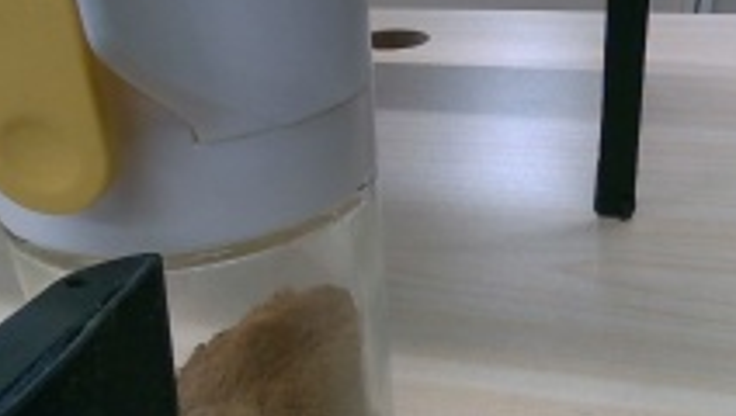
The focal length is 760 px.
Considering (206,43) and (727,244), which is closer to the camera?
(206,43)

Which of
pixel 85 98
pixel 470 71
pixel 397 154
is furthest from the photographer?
pixel 470 71

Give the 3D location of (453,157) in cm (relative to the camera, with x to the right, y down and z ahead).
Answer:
(3.2, -1.9, 28.3)

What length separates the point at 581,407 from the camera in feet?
0.52

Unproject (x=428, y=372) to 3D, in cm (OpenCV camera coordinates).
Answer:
(1.4, 3.8, 17.4)

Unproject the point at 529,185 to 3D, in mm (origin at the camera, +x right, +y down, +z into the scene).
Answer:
(56, -8, 258)

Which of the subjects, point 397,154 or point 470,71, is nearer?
point 397,154

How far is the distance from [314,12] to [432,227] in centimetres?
16.0

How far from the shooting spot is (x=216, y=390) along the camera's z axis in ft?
0.32

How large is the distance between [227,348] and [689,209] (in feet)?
0.60

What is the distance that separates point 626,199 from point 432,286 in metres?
0.07

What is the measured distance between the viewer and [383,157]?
28.7 cm

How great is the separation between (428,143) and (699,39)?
0.19 metres

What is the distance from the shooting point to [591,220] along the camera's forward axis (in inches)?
9.10

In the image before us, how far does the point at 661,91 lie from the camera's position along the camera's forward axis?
0.33 meters

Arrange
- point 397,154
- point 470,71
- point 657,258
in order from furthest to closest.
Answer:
point 470,71, point 397,154, point 657,258

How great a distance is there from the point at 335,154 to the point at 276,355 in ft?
0.09

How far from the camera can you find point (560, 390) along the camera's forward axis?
16.5 centimetres

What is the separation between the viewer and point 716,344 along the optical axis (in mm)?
173

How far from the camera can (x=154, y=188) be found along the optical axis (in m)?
0.08

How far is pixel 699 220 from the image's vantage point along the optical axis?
0.746 ft

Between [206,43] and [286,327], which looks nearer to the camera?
[206,43]

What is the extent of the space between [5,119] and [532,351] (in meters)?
0.14
